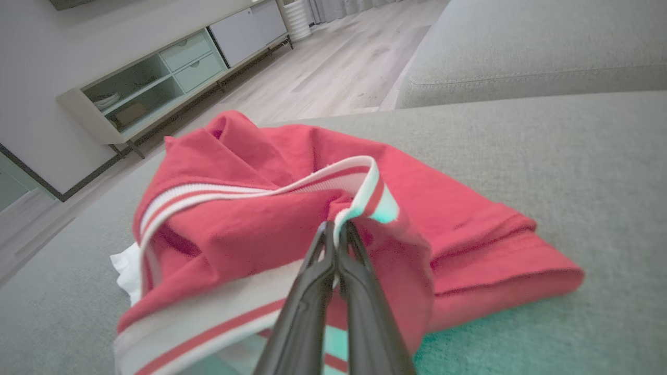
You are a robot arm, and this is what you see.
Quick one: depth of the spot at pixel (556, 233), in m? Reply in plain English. The depth of the spot at pixel (556, 233) is 0.128 meters.
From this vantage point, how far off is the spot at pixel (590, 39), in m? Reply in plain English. The spot at pixel (590, 39) has a depth from the camera of 0.324 meters.
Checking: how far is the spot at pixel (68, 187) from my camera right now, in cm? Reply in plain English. The spot at pixel (68, 187) appears at a camera distance of 160.1 centimeters.
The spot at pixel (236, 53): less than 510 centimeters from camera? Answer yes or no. Yes
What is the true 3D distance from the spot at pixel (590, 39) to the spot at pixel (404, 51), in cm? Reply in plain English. The estimated distance from the spot at pixel (404, 51) to the spot at pixel (590, 39) is 143.1 centimeters.
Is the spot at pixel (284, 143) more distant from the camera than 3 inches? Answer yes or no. Yes
